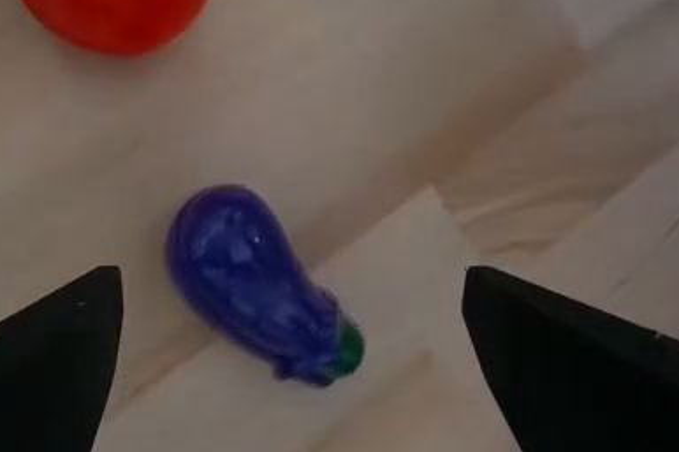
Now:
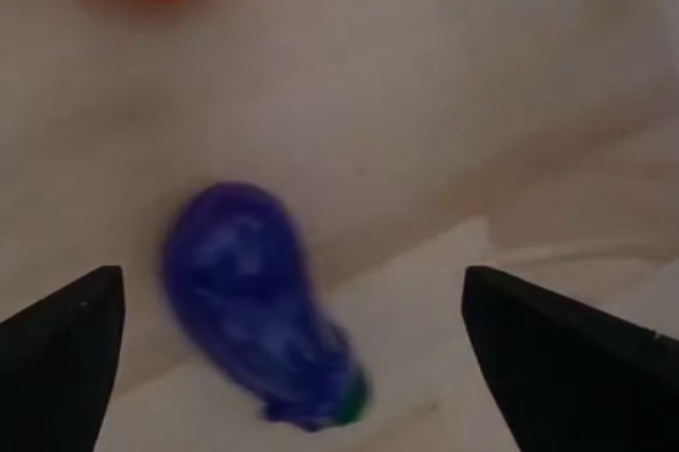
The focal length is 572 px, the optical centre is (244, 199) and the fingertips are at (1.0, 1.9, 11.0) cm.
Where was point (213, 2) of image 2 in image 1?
[176, 50]
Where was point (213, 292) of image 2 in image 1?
[218, 277]
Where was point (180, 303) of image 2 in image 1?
[191, 293]
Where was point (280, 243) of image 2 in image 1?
[261, 228]
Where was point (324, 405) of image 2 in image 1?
[324, 356]
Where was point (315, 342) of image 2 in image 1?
[311, 309]
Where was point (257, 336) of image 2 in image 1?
[264, 310]
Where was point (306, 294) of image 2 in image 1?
[295, 269]
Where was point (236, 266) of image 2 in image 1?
[230, 252]
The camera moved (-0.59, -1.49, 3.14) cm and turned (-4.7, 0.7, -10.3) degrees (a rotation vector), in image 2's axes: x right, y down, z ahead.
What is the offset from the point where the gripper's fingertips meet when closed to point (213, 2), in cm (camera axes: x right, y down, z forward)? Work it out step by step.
Same point in image 1: (176, 50)
Lens distortion: small
Without the rotation = (176, 50) rotated by (4.7, -0.7, 10.3) degrees = (200, -12)
Parallax in y = -12 - 2 = -14 px
Pixels from centre = -12 - 199 = -211 px
Depth = (focal length × move down - pixels from centre × move ahead) / parallax = (572 × (-1.49) - (-211) × 3.14) / (-14) = (-852.28 - (-662.54)) / (-14) = -189.74 / (-14) = 13.6 cm
Right of the camera = (x - centre x) × depth / focal length = (213 - 244) × 13.6 / 572 = -0.7 cm
Down from the camera = (y - centre y) × depth / focal length = (2 - 199) × 13.6 / 572 = -4.7 cm
From the fingertips = (right, down, depth) - fingertips = (-0.7, -4.7, 13.6) - (1.0, 1.9, 11.0) = (-1.7, -6.6, 2.6) cm
Between the fingers? no
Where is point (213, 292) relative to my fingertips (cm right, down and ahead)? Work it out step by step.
Same point in image 1: (218, 277)
Lens distortion: small
Without the rotation = (218, 277) rotated by (4.7, -0.7, 10.3) degrees = (202, 223)
Parallax in y = 223 - 292 = -69 px
Pixels from centre = 223 - 199 = 24 px
Depth = (focal length × move down - pixels from centre × move ahead) / parallax = (572 × (-1.49) - 24 × 3.14) / (-69) = (-852.28 - 75.36) / (-69) = -927.64 / (-69) = 13.4 cm
Right of the camera = (x - centre x) × depth / focal length = (213 - 244) × 13.4 / 572 = -0.7 cm
Down from the camera = (y - centre y) × depth / focal length = (292 - 199) × 13.4 / 572 = 2.2 cm
From the fingertips = (right, down, depth) - fingertips = (-0.7, 2.2, 13.4) - (1.0, 1.9, 11.0) = (-1.7, 0.3, 2.4) cm
Between the fingers? no
